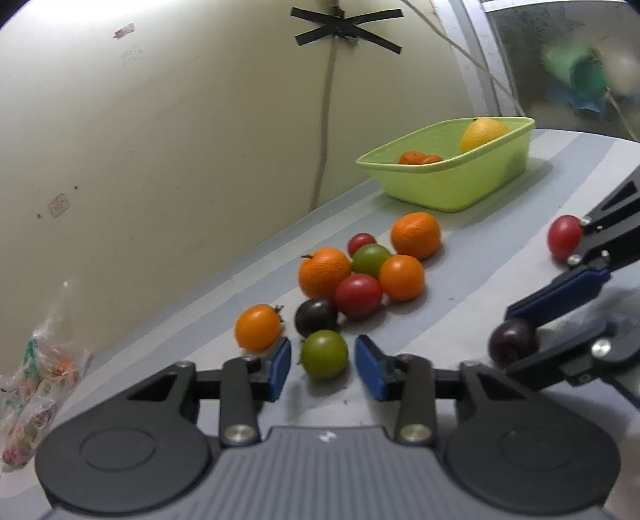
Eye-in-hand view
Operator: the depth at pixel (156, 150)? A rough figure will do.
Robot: 328 mm
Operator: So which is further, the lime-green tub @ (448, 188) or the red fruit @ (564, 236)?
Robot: the lime-green tub
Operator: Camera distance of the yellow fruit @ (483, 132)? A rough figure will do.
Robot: 245 mm
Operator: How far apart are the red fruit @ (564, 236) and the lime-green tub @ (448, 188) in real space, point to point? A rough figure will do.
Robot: 116 mm
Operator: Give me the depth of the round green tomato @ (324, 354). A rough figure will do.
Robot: 155 mm
